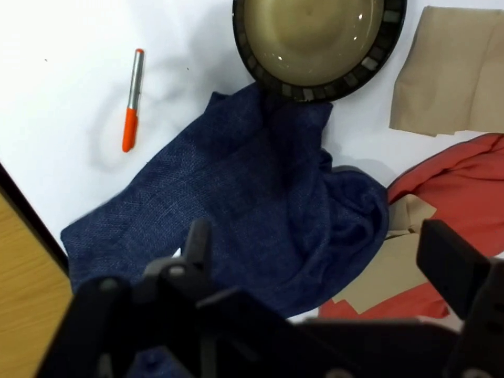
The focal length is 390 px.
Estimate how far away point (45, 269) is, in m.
0.60
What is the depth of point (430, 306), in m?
0.67
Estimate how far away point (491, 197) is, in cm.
59.9
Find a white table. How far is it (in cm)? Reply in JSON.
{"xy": [43, 121], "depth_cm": 50.1}
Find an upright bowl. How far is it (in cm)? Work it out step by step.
Position in the image: (312, 45)
Opposite edges: (239, 51), (391, 51)
Apparent span = 391 - 239 = 152 px
Real span ~ 18.9 cm
Distance = focal length * real span / apparent span = 390 * 18.9 / 152 = 48.5 cm
